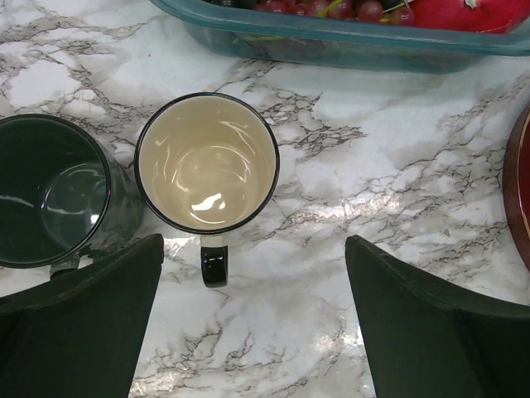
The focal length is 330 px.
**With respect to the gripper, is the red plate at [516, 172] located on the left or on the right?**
Right

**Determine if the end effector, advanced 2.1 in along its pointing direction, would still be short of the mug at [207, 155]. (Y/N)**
Y

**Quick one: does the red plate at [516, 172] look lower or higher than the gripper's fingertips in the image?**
Higher

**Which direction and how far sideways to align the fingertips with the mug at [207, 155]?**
1.8 in to the left

